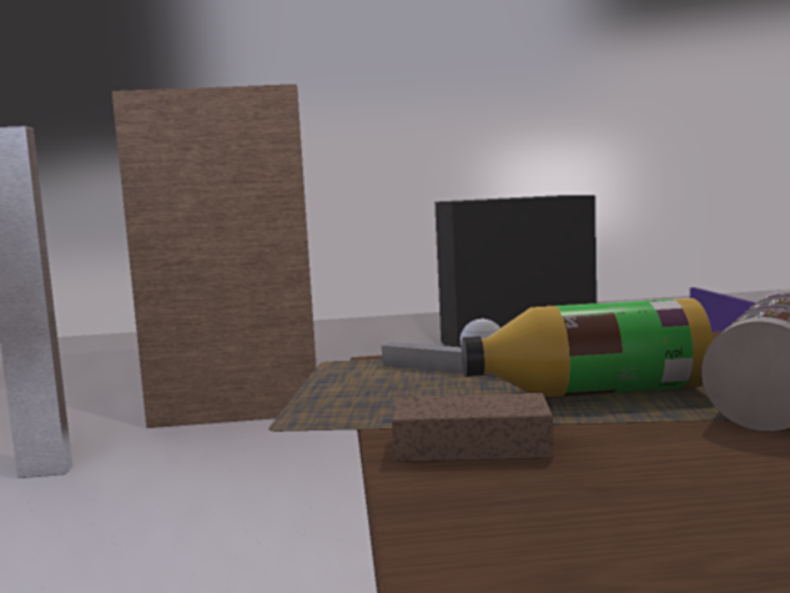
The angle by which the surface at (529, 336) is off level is 59 deg.
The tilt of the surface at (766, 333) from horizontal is 90 deg.
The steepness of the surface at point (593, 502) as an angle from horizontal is 0 deg.
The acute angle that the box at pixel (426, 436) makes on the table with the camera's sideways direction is 4 deg.
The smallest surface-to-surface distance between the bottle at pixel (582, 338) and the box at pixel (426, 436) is 2 inches.
